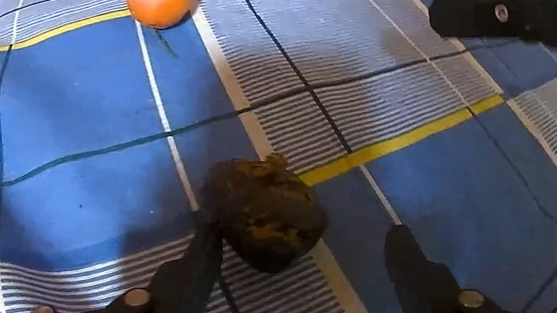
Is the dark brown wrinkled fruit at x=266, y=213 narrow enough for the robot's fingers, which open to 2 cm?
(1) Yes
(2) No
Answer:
2
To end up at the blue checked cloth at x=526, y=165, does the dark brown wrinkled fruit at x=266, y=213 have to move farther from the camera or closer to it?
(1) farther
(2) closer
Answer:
1
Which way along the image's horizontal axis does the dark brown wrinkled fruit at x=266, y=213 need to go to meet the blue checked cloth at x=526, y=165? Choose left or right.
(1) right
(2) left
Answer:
1
